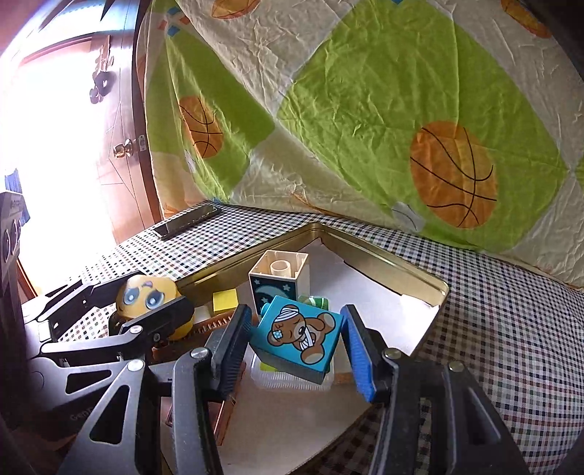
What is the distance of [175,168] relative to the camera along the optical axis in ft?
1.795

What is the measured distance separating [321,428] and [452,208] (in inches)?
13.02

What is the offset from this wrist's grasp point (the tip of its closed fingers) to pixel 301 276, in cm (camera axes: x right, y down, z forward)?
(0.3, -2.1, 0.7)

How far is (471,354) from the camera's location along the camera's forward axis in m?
0.158

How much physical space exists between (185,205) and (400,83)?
629 mm

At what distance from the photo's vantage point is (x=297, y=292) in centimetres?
13.3

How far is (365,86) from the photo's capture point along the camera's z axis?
0.249 metres

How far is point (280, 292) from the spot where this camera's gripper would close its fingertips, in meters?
0.016

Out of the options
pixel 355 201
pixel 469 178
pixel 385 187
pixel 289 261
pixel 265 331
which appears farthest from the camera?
pixel 355 201

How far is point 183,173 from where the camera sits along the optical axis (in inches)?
21.67

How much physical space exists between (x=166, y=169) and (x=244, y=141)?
0.297 m

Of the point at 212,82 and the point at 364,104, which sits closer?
the point at 364,104

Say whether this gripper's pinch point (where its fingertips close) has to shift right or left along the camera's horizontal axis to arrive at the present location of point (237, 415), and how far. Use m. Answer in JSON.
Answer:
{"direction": "left", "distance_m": 0.044}

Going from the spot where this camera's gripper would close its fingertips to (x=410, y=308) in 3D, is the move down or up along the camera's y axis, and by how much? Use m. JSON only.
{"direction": "down", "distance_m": 0.025}

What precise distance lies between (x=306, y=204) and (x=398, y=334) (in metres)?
0.308

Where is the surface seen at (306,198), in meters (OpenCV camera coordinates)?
(0.023, -0.101, 0.425)

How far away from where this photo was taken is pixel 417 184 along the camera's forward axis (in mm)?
291

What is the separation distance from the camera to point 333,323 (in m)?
0.103

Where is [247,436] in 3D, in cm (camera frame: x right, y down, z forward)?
(-3.4, 13.2, 11.7)

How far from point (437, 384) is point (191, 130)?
56.8 centimetres

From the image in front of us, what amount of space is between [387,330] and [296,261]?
12.5cm

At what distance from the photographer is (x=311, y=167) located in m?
0.384

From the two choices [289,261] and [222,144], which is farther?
[222,144]

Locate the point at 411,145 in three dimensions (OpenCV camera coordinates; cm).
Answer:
(16.8, -15.3, 26.5)

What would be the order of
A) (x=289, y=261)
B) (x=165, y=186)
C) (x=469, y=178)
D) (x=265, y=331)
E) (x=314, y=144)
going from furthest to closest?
(x=165, y=186) → (x=314, y=144) → (x=469, y=178) → (x=289, y=261) → (x=265, y=331)

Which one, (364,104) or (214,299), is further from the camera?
(364,104)

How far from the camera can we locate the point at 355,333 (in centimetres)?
9.2
